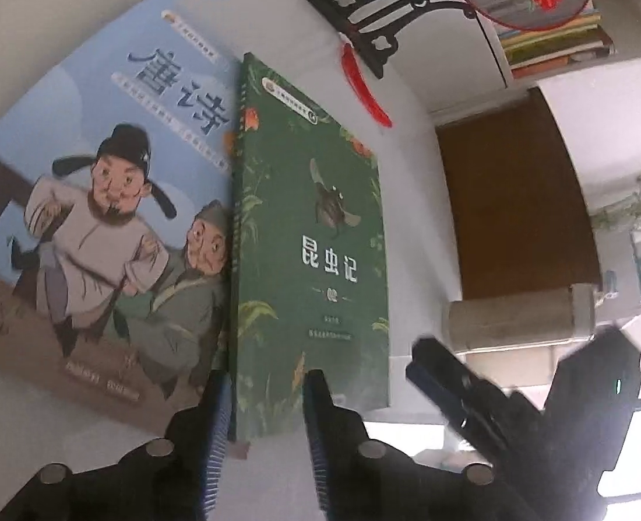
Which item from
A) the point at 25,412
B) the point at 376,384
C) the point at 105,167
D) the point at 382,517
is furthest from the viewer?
the point at 376,384

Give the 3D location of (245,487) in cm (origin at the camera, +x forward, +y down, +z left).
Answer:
(15.1, 11.4, 3.4)

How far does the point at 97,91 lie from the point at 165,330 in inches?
4.30

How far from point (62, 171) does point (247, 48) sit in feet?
0.581

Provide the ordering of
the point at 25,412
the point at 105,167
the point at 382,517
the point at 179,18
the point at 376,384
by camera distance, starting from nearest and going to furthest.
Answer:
the point at 382,517, the point at 25,412, the point at 105,167, the point at 179,18, the point at 376,384

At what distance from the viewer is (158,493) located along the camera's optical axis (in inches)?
2.39

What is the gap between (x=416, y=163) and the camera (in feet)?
1.551

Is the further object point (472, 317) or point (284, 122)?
point (472, 317)

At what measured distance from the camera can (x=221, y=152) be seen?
176 mm

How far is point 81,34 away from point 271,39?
0.551 ft

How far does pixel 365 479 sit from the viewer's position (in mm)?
73

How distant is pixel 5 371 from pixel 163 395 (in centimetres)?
6.4

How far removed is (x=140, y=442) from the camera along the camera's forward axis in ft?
0.378

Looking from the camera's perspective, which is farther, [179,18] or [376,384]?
[376,384]

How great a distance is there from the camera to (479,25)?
0.428 metres

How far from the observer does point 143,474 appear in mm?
62

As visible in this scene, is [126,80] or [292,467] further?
[292,467]

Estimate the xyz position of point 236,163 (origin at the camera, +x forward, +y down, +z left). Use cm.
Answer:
(18.1, -5.2, 4.3)

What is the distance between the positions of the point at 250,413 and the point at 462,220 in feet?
1.699

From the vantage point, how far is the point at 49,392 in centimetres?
9.1

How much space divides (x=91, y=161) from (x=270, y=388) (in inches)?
5.16

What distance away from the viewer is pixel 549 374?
4.706 ft

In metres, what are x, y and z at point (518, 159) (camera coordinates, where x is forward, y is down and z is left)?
(0.542, -0.178, -0.352)
